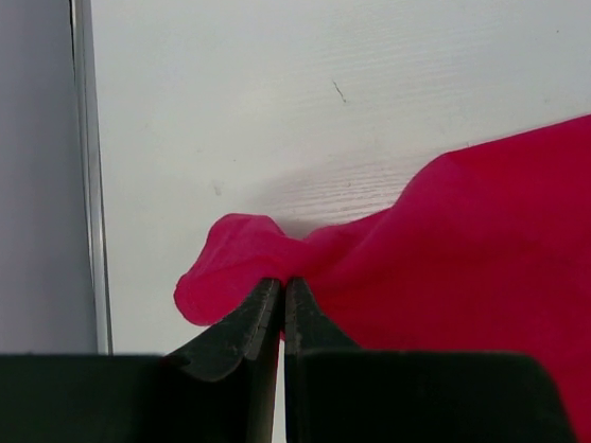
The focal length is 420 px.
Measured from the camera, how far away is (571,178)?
0.742ft

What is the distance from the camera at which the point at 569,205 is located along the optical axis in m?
0.225

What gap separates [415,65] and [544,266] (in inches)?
5.61

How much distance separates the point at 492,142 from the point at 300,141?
11.9 centimetres

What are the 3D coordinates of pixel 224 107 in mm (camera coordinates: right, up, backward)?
(-51, 81, -299)

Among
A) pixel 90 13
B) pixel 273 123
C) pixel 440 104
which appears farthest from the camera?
pixel 90 13

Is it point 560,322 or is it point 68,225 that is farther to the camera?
point 68,225

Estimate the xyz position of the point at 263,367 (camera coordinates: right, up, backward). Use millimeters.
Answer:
(-5, -25, -69)

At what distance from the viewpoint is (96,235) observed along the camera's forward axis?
0.352 metres

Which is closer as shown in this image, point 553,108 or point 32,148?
point 553,108

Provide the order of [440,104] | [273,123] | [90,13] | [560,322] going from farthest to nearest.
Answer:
[90,13] > [273,123] > [440,104] > [560,322]

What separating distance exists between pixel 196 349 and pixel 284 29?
25.9 centimetres

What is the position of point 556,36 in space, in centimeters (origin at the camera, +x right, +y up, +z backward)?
(15.0, 10.6, -23.7)

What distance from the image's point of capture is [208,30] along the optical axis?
12.02 inches

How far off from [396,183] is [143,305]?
20.7 centimetres

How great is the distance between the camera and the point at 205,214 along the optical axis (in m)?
0.302

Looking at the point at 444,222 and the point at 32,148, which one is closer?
the point at 444,222

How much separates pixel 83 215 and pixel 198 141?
5.93 inches

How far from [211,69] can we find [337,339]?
26.4 cm

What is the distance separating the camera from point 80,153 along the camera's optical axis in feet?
1.224

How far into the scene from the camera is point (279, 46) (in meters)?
0.288

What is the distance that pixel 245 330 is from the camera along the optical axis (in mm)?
93

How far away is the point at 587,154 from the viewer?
225mm
